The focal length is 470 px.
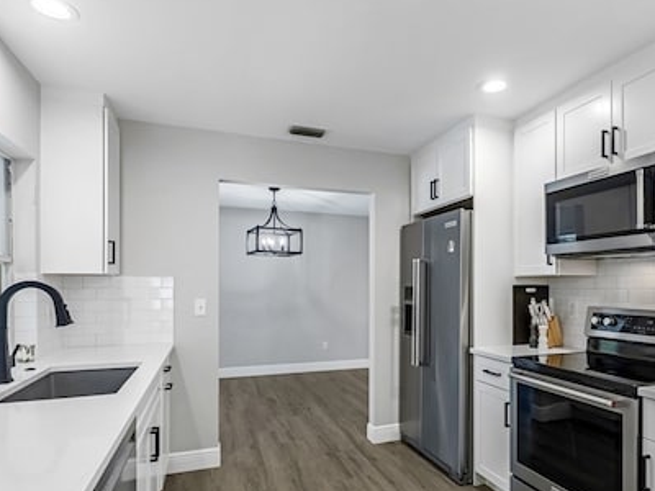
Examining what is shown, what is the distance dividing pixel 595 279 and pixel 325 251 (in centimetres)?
482

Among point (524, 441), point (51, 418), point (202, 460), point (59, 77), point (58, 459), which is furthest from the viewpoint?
point (202, 460)

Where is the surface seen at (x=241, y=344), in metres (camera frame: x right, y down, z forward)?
(-1.18, 1.42, 6.72)

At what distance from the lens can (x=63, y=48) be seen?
243 cm

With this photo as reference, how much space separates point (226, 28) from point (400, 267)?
2.29m

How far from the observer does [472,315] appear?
2.97m

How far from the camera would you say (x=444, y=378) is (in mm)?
3091

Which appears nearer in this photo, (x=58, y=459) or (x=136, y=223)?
(x=58, y=459)

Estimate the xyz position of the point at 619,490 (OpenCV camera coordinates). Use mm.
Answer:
(1200, 1003, 1718)

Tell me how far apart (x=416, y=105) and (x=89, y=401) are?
7.65ft

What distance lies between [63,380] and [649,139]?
118 inches

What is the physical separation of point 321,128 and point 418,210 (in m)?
1.03

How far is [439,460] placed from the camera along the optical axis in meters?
3.11

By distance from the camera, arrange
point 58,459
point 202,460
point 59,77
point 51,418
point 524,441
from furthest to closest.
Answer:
point 202,460 → point 59,77 → point 524,441 → point 51,418 → point 58,459

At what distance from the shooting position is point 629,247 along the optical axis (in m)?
2.02

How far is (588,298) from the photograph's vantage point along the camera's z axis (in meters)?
2.74

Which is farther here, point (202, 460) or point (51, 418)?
point (202, 460)

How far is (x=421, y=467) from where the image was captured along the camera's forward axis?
3.20 m

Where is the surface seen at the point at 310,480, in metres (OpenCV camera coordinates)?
(-0.11, 1.59, 3.07)

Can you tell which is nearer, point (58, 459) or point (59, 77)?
point (58, 459)

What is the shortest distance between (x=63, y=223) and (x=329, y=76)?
1702 mm

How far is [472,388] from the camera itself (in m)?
2.93

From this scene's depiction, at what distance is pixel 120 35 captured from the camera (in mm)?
2284
